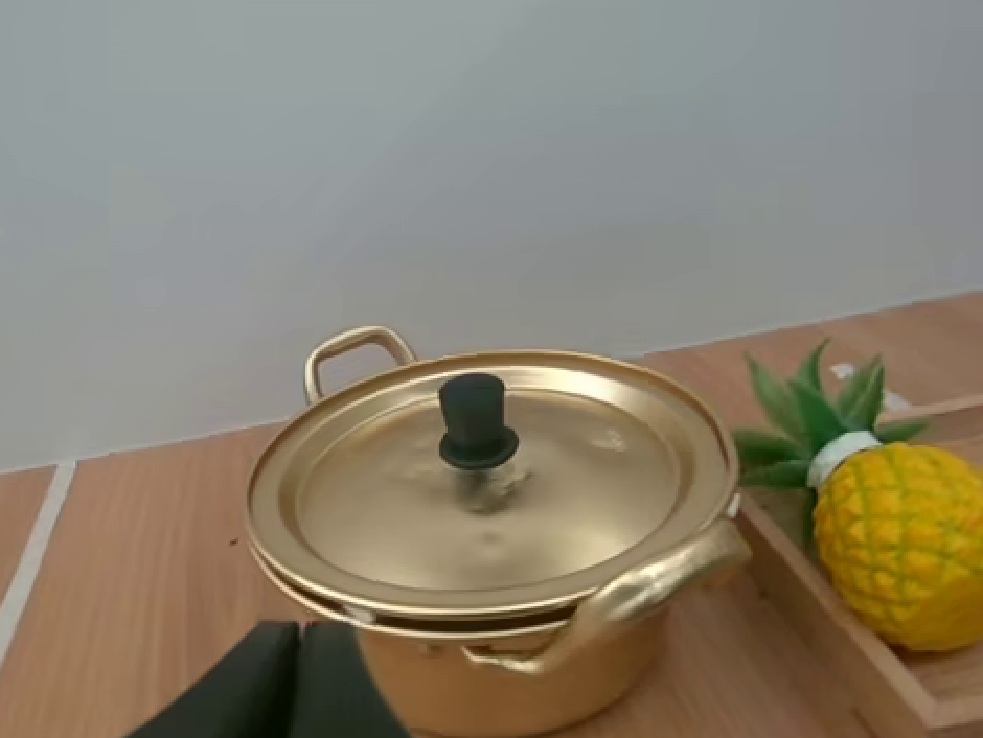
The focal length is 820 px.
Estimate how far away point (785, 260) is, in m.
0.48
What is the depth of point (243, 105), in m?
0.40
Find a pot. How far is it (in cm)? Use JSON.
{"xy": [505, 513], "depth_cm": 25.7}
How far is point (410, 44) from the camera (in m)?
0.40
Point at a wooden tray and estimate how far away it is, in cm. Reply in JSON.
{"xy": [965, 711], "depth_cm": 22.8}
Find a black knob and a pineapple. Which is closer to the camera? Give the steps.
Black knob: pixel (475, 444), depth ≈ 27.6 cm
Pineapple: pixel (927, 542), depth ≈ 23.9 cm
Depths: 23.9 < 27.6
Closer to the camera: pineapple
